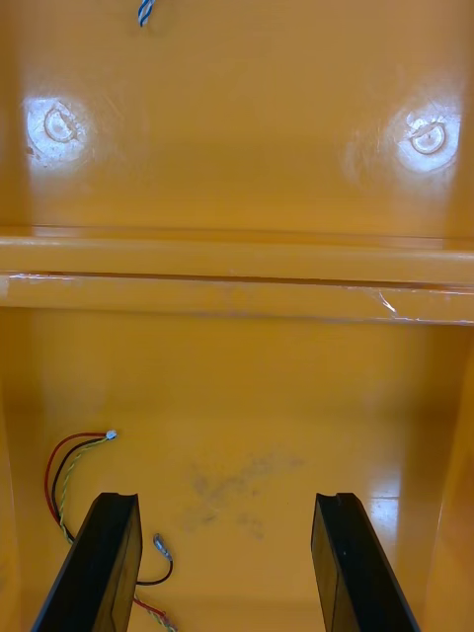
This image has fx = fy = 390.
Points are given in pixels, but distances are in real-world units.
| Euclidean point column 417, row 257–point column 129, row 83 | 0.18 m. |
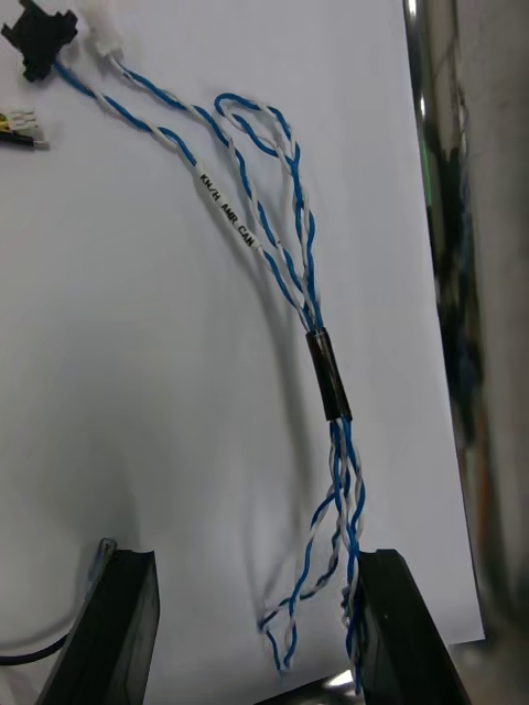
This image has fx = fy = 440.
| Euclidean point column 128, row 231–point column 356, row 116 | 0.06 m. |
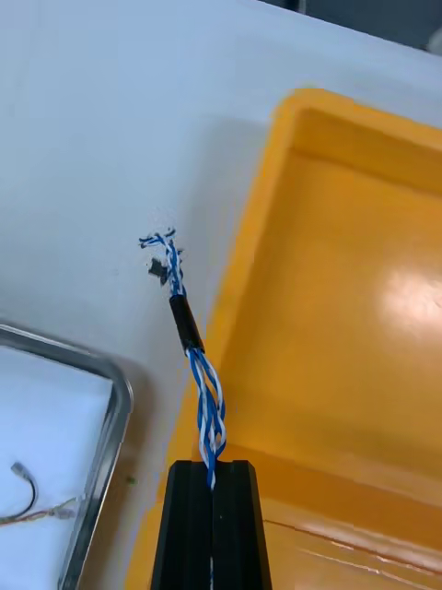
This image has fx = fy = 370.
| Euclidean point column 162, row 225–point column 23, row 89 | 0.17 m. |
